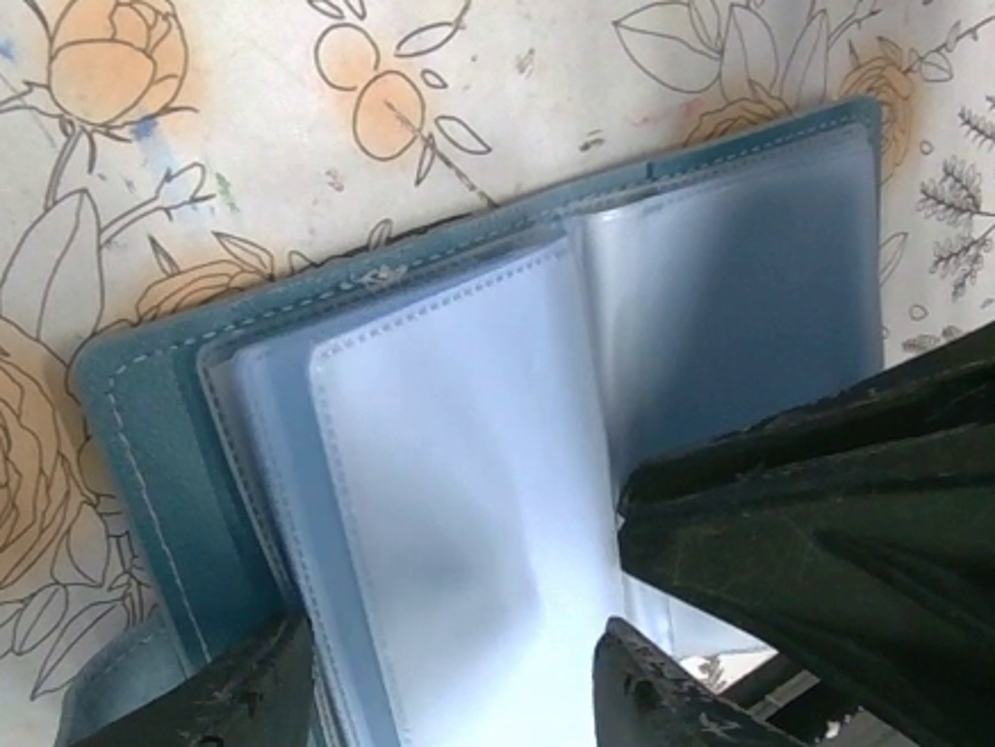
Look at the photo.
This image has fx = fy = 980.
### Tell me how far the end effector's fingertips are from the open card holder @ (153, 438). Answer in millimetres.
roughly 52 millimetres

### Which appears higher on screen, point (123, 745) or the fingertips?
the fingertips

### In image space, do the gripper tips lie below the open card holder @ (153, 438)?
yes

